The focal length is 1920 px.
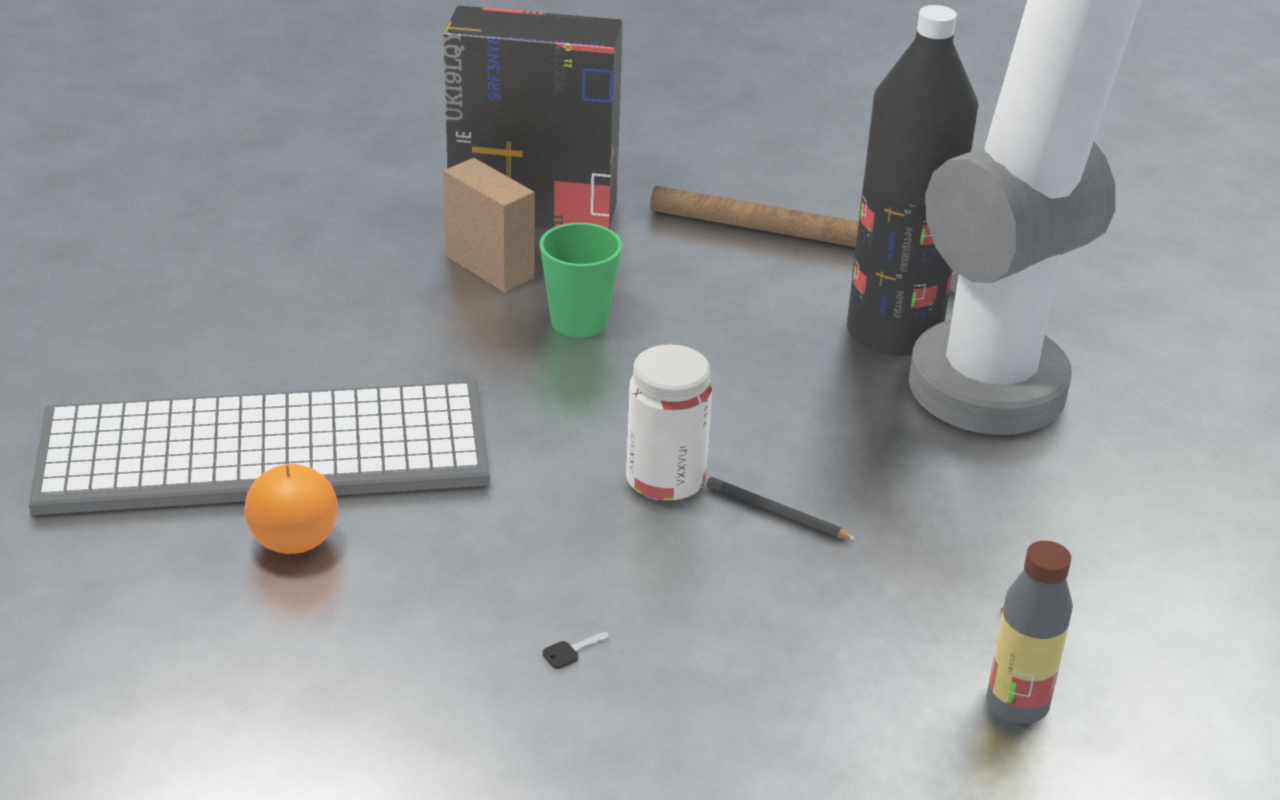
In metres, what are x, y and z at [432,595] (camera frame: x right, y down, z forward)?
(-0.156, 0.147, 1.438)

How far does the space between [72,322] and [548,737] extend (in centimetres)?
66.1

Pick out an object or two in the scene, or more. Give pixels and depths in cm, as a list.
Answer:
- key (568, 651): 139.0 cm
- pencil (777, 508): 152.3 cm

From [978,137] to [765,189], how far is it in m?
0.27

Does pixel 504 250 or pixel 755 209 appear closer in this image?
pixel 504 250

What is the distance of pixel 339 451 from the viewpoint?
1.55 m

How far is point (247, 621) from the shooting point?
1.41 meters

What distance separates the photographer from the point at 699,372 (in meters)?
1.48

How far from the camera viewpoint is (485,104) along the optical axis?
1.80 m

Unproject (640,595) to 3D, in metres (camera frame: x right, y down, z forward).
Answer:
(0.000, 0.147, 1.446)

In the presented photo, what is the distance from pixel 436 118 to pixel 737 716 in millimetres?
916

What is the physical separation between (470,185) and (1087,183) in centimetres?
55.5

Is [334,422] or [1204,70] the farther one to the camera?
[1204,70]

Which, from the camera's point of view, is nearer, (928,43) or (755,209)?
(928,43)

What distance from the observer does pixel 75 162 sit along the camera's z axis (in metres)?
1.94

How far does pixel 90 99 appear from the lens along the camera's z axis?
205.1cm

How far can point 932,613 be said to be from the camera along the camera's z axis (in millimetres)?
1441

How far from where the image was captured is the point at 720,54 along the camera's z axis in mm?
2192
